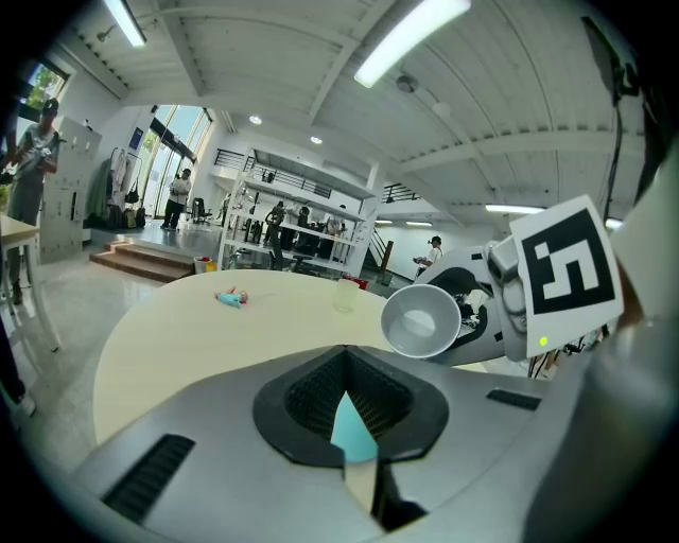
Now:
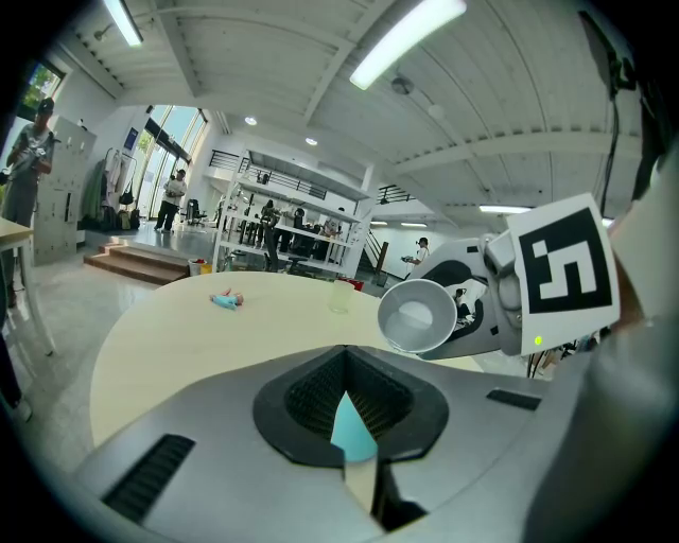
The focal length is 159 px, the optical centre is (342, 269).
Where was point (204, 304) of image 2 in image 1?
[208, 302]
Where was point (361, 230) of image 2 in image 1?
[366, 229]
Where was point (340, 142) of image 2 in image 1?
[344, 141]
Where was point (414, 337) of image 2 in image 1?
[417, 344]
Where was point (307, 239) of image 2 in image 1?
[311, 237]
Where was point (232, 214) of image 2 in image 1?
[238, 213]
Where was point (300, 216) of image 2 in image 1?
[305, 215]
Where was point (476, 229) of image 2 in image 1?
[482, 228]
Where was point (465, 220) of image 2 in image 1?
[470, 219]
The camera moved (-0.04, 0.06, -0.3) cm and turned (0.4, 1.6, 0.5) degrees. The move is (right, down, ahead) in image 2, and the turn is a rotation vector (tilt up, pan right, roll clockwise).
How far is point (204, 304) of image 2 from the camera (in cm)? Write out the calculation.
In image 1: (208, 302)
Lens distortion: too large to triangulate
Depth ~ 32.7 cm
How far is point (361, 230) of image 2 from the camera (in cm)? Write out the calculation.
In image 1: (366, 229)
Lens distortion: small
With the camera's turn undone = (366, 229) rotated by (-0.4, -1.6, -0.5) degrees = (361, 230)
Parallax in x = 361 - 361 = 0 px, too small to triangulate
Depth ~ 254.2 cm
